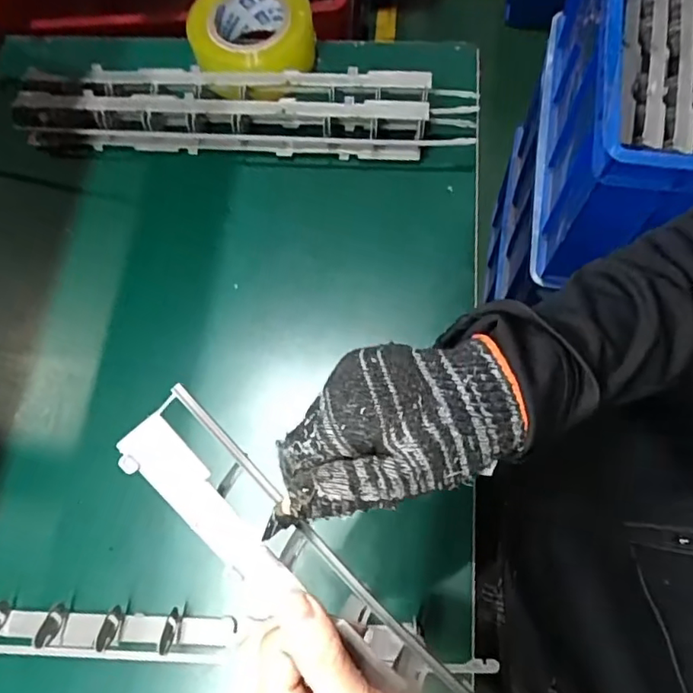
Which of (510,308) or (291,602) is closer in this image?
(291,602)

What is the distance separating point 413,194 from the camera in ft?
1.933

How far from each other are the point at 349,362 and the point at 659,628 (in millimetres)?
167

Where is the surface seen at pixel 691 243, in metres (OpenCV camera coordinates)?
(0.188, -0.056, 0.312)

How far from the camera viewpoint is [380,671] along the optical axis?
0.255 meters

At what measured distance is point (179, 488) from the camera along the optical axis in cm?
23.9

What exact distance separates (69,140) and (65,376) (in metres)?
0.263

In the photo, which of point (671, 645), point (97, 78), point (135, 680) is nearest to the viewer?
point (671, 645)

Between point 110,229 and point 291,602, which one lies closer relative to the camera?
point 291,602

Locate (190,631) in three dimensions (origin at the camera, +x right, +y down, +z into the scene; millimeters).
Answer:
(-122, 223, 442)

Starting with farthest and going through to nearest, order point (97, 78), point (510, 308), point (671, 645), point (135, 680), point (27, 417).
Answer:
point (97, 78) → point (27, 417) → point (135, 680) → point (510, 308) → point (671, 645)

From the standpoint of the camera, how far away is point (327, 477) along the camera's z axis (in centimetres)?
25.1

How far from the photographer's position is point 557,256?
0.747m

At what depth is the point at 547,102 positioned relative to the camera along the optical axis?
34.99 inches

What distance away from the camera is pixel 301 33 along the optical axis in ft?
2.003

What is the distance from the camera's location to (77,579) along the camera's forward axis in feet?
1.530

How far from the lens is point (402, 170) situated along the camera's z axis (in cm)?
58.8

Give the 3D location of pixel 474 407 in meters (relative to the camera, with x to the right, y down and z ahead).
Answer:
(0.057, 0.028, 0.257)

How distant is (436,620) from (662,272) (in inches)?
11.85

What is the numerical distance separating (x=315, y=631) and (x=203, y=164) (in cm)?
49.6

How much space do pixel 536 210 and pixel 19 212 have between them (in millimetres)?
702

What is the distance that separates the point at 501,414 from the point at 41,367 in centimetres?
46.3

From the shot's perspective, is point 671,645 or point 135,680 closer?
point 671,645
